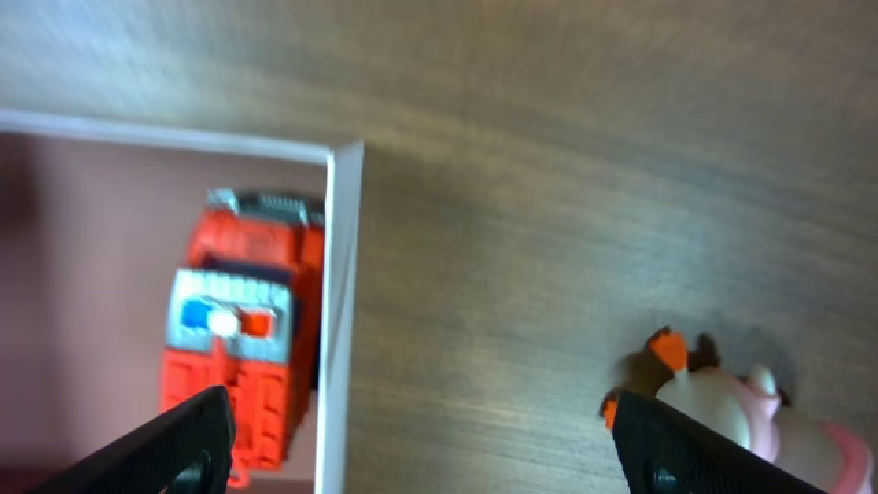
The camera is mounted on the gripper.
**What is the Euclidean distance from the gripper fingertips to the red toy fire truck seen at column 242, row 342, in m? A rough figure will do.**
0.09 m.

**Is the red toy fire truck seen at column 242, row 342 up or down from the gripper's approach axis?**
Down.

